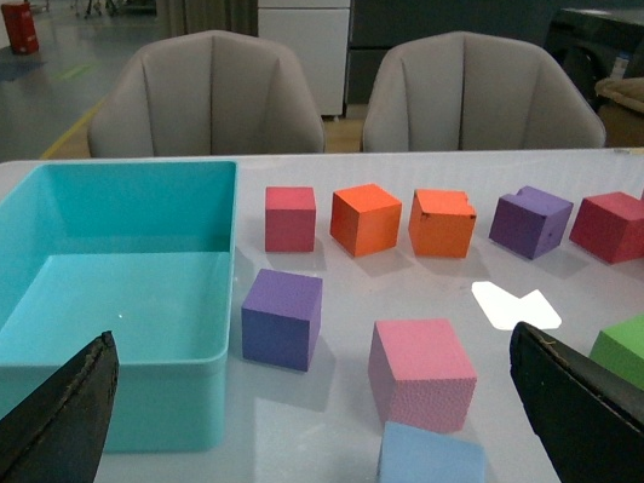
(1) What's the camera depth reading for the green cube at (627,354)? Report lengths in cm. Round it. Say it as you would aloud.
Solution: thirty-six centimetres
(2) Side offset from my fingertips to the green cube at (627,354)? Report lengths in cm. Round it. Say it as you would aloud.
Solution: right: twenty-seven centimetres
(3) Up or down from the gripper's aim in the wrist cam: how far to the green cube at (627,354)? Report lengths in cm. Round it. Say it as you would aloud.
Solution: down: nineteen centimetres
